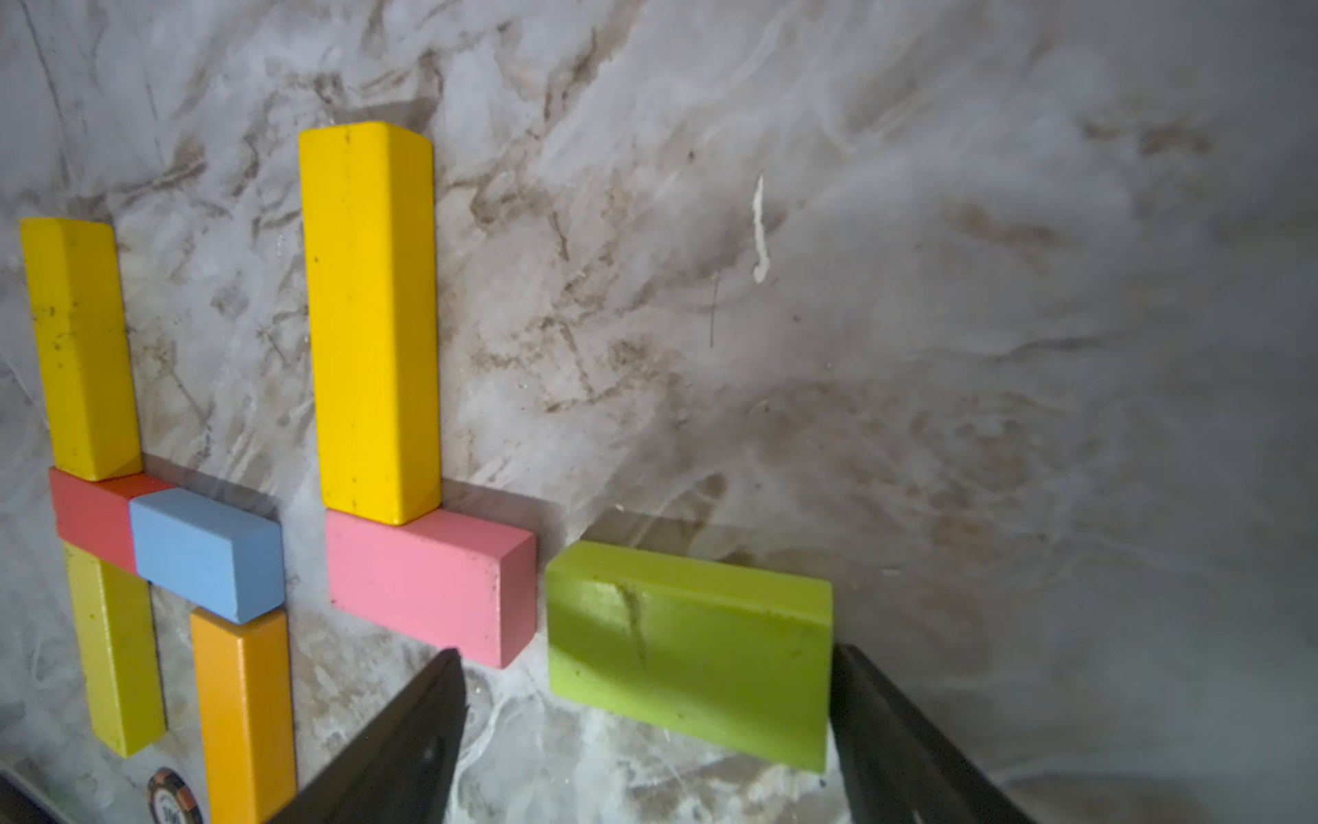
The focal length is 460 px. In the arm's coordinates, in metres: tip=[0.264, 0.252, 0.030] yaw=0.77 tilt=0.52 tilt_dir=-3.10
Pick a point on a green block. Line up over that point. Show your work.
Green block: at (688, 643)
Going straight down, the gripper lands at: (653, 672)
Gap right in the image ≈ 0.008 m
Gap up in the image ≈ 0.008 m
Image right, in the arm's axes = (cos(yaw), sin(yaw)) = (cos(0.77), sin(0.77)) = (0.718, 0.696)
Image up, in the arm's axes = (-sin(yaw), cos(yaw)) = (-0.696, 0.718)
Move = gap right × image right + gap up × image up = 0.008 × (0.718, 0.696) + 0.008 × (-0.696, 0.718) = (0.000, 0.011) m
Goal = tip + move = (0.264, 0.252) + (0.000, 0.011) = (0.264, 0.263) m
Length of the move = √(0.000² + 0.011²) = 0.011 m
Lined up to begin with (within 0.02 m)? 0.011 < 0.02, so yes
